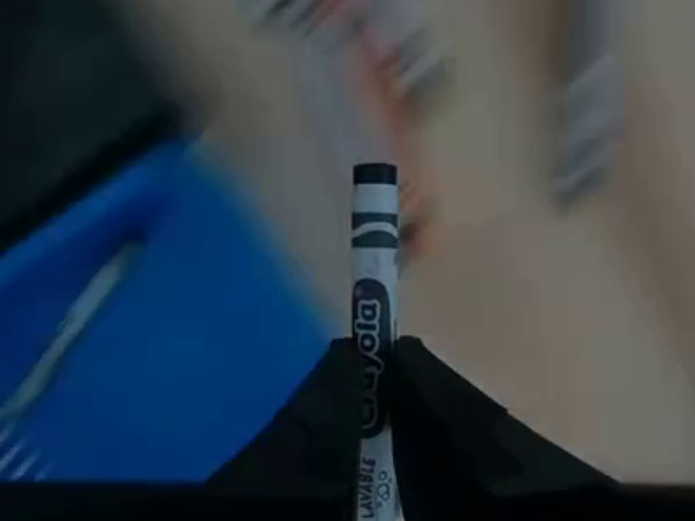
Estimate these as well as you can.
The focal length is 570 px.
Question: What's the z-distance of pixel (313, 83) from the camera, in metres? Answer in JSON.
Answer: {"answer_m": 0.171}

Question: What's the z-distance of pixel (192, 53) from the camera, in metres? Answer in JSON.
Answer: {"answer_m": 0.169}

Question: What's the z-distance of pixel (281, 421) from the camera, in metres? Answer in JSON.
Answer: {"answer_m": 0.070}

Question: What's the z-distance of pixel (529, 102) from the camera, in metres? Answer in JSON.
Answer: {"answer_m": 0.171}

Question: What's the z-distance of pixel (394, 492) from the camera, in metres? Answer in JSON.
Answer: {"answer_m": 0.095}

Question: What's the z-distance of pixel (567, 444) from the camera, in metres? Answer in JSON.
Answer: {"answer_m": 0.211}

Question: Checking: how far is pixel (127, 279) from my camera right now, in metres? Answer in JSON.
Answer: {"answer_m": 0.192}

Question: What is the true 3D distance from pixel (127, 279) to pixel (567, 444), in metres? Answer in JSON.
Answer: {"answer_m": 0.169}

